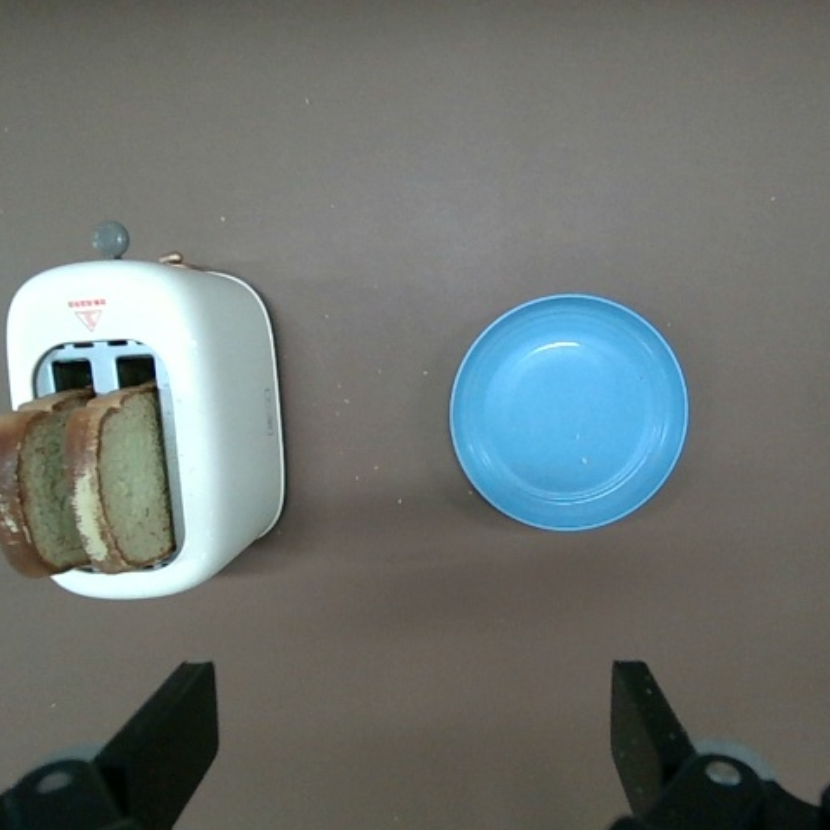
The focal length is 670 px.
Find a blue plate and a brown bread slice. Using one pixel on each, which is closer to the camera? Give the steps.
Blue plate: pixel (569, 393), depth ≈ 57.3 cm
Brown bread slice: pixel (25, 445), depth ≈ 36.4 cm
Compare the depths: 36.4 < 57.3
Closer to the camera: brown bread slice
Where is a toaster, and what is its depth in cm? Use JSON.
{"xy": [113, 324], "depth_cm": 41.9}
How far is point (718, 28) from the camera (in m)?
0.542
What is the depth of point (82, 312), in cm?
41.8
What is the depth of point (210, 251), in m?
0.570
